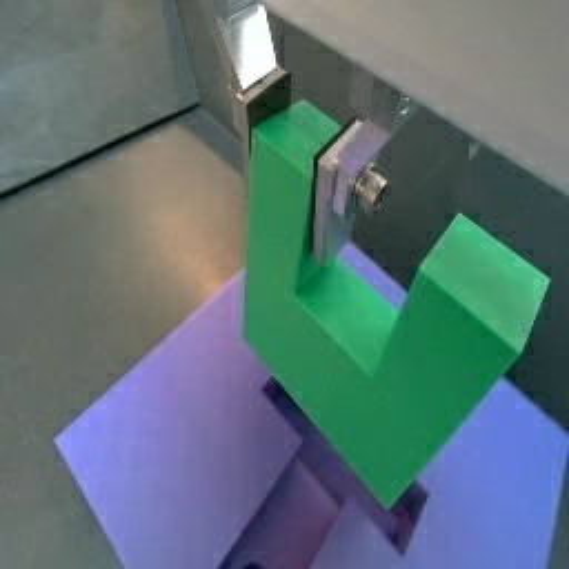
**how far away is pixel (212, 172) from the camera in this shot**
40.4 cm from the camera.

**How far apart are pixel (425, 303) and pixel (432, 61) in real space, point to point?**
Somewhere around 5.3 cm.

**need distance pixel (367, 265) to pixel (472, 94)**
They're about 22.6 cm apart.

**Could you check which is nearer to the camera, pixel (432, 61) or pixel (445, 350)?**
The closer one is pixel (432, 61).

